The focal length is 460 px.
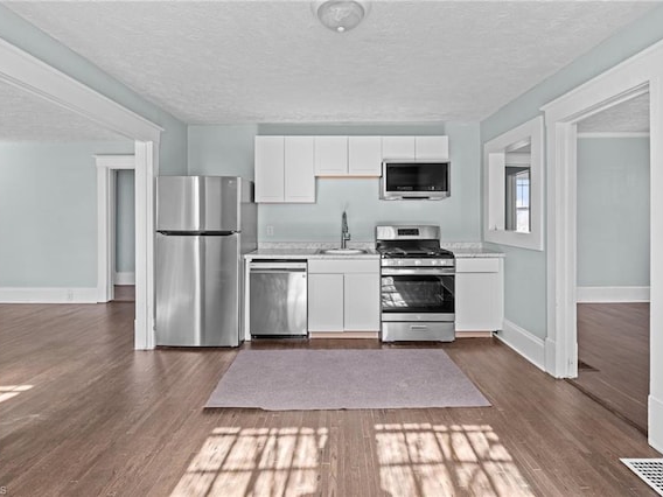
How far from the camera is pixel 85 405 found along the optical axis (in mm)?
2978

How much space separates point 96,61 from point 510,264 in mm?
3884

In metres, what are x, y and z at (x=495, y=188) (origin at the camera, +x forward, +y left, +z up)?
(4.91, -1.74, 0.64)

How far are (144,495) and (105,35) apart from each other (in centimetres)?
255

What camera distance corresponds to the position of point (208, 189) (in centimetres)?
427

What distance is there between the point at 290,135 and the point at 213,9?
269 centimetres

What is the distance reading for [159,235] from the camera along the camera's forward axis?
434 cm

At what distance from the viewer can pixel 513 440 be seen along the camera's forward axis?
2.48m

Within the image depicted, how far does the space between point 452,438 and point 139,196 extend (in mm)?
3398

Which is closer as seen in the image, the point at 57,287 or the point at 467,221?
the point at 467,221

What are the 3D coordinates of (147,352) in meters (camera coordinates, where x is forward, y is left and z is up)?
(4.25, 1.69, -0.96)

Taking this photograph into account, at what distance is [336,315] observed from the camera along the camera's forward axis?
4.65m

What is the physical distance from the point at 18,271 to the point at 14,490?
575 cm

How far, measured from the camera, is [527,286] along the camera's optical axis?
4.10 meters

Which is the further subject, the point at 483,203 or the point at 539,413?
the point at 483,203

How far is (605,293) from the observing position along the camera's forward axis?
6510 mm

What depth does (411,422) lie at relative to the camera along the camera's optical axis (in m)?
2.71

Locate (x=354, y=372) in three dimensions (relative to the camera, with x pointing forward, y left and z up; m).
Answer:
(3.62, -0.18, -0.97)

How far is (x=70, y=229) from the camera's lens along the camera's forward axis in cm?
675

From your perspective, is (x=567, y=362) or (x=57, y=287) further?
(x=57, y=287)

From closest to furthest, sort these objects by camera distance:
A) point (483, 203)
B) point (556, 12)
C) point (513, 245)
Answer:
point (556, 12)
point (513, 245)
point (483, 203)

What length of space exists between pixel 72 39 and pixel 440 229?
12.8ft

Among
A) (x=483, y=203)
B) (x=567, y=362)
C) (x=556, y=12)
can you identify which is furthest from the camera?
(x=483, y=203)
